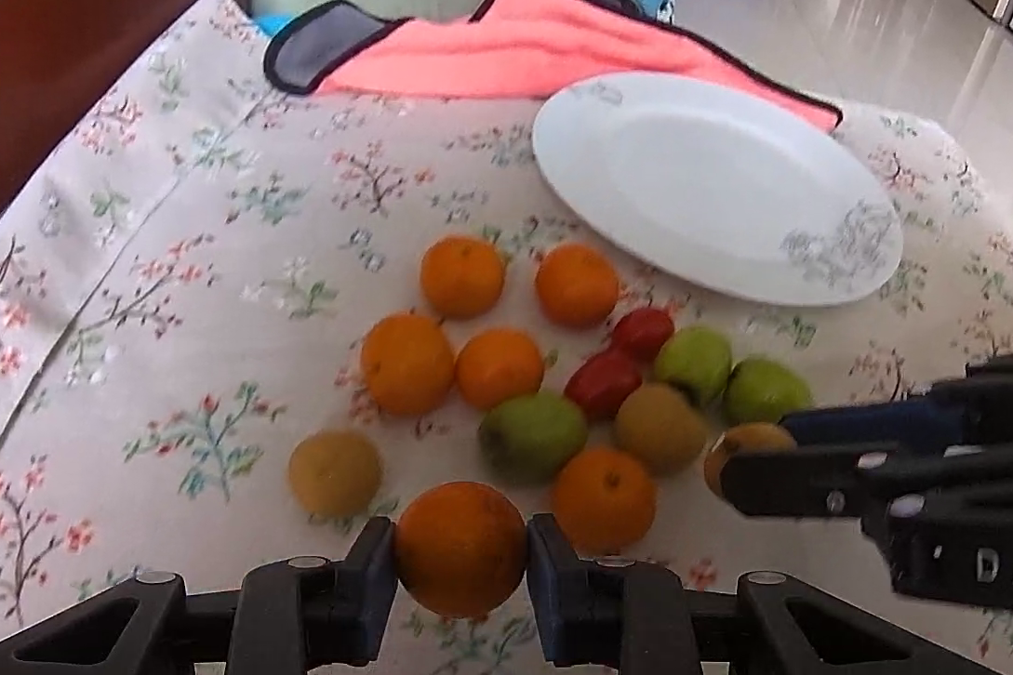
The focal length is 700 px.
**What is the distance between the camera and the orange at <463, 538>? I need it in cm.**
approximately 13.5 cm

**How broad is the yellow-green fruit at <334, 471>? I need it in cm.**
approximately 2.9 cm

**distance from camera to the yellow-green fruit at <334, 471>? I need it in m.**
approximately 0.202 m

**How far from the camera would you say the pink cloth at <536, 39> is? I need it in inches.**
approximately 15.3 in

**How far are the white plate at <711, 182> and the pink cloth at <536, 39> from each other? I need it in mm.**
approximately 142 mm

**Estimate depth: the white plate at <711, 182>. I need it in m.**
approximately 0.342 m

